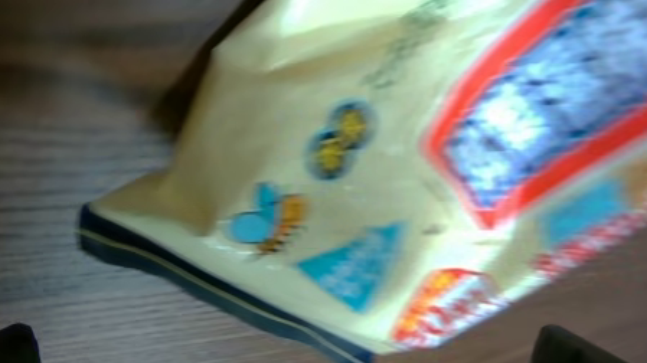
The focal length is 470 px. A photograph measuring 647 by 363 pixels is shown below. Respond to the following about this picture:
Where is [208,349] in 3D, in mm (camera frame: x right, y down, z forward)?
(-46, 67, 181)

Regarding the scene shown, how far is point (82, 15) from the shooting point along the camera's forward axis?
106 mm

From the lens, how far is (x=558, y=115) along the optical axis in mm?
125

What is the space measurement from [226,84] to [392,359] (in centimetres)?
17.4

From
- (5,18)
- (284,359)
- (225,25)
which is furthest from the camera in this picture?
(284,359)

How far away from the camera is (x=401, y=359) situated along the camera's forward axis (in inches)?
9.31

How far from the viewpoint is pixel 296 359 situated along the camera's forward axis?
205 millimetres

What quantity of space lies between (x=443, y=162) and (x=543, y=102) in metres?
0.029

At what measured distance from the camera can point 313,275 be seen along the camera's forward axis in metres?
0.119

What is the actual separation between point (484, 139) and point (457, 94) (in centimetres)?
1.5

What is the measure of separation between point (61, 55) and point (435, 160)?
9.8 centimetres

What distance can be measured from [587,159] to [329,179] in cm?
6.8

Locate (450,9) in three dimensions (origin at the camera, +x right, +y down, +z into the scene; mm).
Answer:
(30, -42, 117)

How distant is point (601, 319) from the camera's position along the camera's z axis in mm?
292

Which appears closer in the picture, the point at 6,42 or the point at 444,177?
the point at 6,42

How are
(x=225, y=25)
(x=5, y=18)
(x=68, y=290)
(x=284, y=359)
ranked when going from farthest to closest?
(x=284, y=359) > (x=68, y=290) > (x=225, y=25) > (x=5, y=18)

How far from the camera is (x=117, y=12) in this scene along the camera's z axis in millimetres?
109

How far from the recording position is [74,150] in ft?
0.397

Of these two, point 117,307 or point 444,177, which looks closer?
point 444,177

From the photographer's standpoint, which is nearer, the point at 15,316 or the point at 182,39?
the point at 182,39

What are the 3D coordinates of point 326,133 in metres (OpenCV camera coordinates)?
(0.000, -0.012, 0.113)

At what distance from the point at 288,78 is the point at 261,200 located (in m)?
0.030

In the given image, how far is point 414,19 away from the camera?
11.8 centimetres
